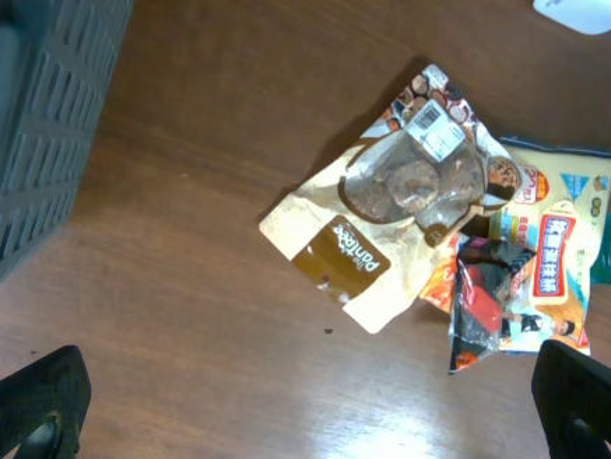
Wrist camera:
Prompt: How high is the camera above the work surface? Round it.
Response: The camera is at 43 cm.

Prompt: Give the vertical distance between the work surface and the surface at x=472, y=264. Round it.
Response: It's 4 cm up.

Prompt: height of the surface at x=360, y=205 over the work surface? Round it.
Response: Its height is 3 cm.

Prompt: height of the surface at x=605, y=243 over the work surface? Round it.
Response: It's 2 cm up.

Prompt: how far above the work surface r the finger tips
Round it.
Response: I'd estimate 34 cm.

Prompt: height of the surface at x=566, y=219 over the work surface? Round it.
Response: Its height is 4 cm.

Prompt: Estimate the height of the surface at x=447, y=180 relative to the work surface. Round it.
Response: It's 3 cm up.

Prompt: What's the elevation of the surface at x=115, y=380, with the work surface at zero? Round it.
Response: It's 0 cm up.

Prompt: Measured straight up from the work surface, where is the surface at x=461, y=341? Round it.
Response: It's 4 cm up.

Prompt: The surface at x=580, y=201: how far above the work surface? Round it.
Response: Its height is 4 cm.

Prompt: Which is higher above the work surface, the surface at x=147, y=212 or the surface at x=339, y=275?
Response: The surface at x=339, y=275 is higher.

